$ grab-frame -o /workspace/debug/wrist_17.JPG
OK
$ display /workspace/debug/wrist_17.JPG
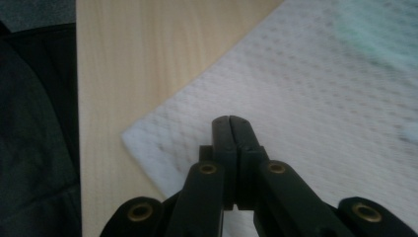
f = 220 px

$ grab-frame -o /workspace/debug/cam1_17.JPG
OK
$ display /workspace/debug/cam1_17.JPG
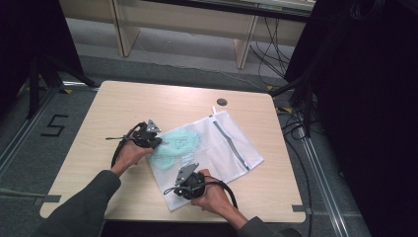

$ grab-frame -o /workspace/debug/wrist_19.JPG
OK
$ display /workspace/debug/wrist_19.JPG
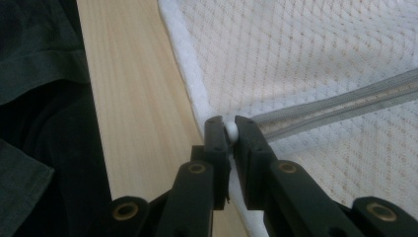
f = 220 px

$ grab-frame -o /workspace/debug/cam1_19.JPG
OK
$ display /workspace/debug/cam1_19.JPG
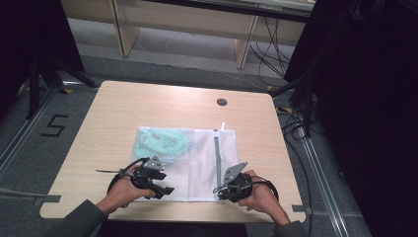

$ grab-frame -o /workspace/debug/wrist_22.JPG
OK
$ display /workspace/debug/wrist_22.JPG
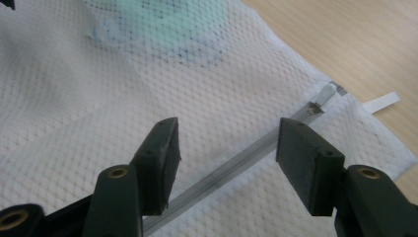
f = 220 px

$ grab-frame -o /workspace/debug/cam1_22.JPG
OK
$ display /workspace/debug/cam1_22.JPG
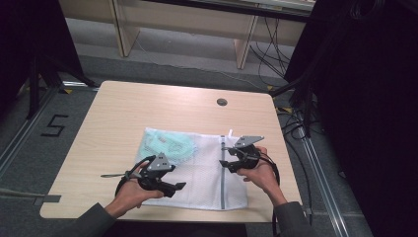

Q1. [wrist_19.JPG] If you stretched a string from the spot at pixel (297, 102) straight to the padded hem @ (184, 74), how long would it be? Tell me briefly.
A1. roughly 7.3 cm

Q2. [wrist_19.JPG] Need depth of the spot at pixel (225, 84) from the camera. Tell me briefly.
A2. Looks like 13.6 cm.

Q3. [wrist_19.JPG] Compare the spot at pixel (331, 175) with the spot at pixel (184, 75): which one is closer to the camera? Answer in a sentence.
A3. I'd say the spot at pixel (331, 175).

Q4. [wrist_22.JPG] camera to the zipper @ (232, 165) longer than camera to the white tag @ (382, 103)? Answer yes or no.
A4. No.

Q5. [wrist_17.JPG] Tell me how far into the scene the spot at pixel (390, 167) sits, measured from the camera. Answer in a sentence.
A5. It's roughly 11.6 cm from the lens.

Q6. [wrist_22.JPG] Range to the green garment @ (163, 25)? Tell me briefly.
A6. 21.5 cm from the camera.

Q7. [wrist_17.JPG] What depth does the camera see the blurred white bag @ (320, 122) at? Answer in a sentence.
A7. Its depth is about 12.4 cm.

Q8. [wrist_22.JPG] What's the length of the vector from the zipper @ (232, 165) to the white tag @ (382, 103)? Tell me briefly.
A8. approx 15.6 cm

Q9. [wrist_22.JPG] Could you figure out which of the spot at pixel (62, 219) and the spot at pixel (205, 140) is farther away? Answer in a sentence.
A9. The spot at pixel (205, 140) lies farther out.

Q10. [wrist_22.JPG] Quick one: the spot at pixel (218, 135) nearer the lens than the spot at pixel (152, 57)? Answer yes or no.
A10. Yes.

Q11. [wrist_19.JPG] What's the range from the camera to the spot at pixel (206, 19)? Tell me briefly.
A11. Roughly 14.5 cm from the viewpoint.

